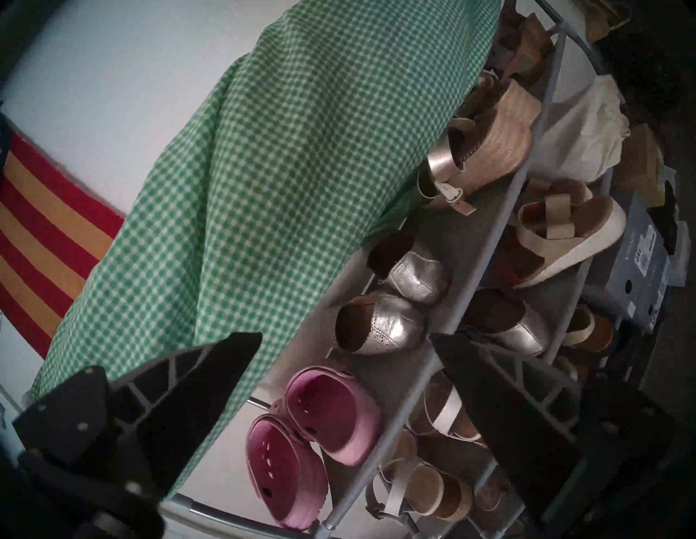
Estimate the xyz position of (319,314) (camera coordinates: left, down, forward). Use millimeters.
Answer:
(54, 94, 531)

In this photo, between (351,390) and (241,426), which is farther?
(241,426)

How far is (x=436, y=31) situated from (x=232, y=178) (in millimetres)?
206

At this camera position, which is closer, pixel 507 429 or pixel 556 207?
pixel 507 429

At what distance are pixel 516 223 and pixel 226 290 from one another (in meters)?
0.409

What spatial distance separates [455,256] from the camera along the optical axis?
322 mm

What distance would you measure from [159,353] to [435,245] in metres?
0.350

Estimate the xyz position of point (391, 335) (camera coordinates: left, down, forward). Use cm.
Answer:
(-5.4, 7.8, 30.6)

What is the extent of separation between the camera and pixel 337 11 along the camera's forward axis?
0.172m

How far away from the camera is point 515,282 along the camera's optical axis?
412 millimetres

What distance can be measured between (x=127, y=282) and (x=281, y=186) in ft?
0.346

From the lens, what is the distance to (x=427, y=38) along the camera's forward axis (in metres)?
0.185

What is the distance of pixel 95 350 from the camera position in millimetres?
135

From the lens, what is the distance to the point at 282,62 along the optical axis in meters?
0.166

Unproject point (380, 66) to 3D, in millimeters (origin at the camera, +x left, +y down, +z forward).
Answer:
(-25, -147, 177)

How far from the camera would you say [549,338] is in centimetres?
31.9

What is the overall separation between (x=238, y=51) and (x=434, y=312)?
619mm

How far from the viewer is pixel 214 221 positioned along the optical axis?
145 millimetres

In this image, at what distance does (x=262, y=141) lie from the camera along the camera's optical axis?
0.511 ft

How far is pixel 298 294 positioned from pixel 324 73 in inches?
5.94

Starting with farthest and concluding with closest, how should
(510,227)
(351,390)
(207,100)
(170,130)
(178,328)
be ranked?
(170,130) → (510,227) → (351,390) → (207,100) → (178,328)

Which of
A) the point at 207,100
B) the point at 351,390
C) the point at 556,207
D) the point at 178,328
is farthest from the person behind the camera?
the point at 556,207

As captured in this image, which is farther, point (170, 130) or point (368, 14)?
point (170, 130)
